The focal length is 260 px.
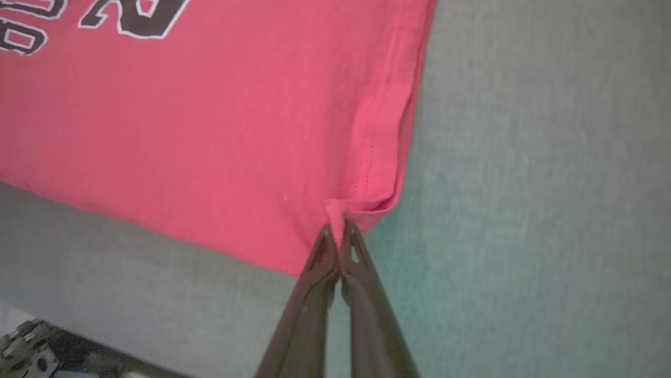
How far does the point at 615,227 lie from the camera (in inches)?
5.24

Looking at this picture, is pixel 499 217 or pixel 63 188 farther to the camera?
pixel 63 188

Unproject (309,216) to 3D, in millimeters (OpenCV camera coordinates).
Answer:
(-15, 4, 149)

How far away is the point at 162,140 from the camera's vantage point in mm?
165

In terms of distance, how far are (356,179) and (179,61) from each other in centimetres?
13.8

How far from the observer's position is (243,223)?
0.16m

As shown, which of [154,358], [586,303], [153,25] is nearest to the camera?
[586,303]

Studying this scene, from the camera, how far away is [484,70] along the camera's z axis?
0.474 feet

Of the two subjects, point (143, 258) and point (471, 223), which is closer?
point (471, 223)

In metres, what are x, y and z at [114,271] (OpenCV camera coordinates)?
(-0.159, 0.044, 0.181)

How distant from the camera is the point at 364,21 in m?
0.14

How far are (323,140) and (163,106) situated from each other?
0.11 metres

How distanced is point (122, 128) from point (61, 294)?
5.66 inches

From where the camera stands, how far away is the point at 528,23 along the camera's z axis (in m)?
0.14

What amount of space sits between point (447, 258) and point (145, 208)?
0.19 m

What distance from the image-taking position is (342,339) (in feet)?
0.51

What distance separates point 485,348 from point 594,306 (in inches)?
2.45

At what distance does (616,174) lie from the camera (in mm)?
134

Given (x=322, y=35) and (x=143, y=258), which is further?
(x=143, y=258)

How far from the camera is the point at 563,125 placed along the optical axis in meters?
0.14

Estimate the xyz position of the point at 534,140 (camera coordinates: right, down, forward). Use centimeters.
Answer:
(11.0, -3.8, 14.0)

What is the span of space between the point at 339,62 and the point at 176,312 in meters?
0.19

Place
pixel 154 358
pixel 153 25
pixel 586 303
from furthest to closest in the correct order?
1. pixel 154 358
2. pixel 153 25
3. pixel 586 303
